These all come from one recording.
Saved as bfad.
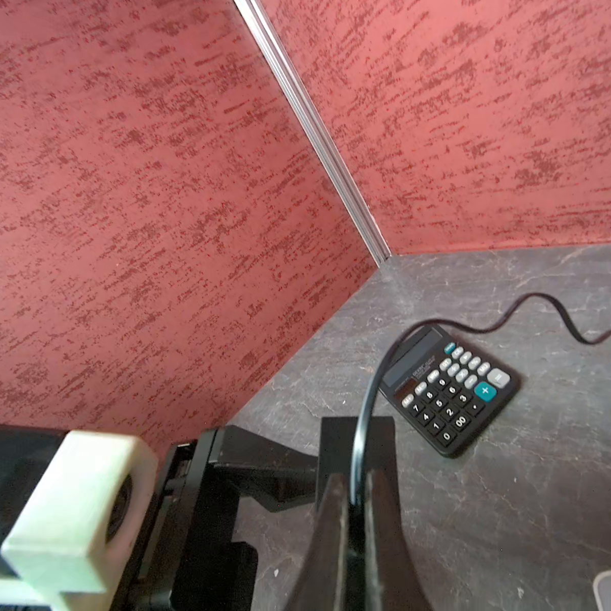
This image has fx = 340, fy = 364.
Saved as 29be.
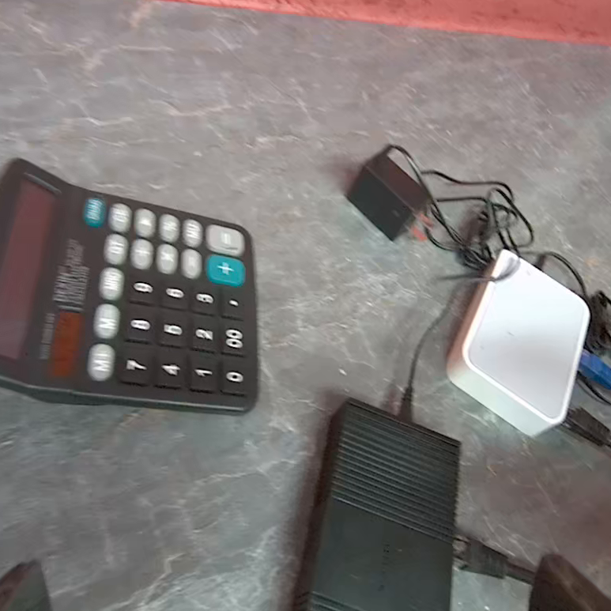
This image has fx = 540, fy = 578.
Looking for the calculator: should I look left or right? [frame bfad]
right
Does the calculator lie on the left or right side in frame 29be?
left
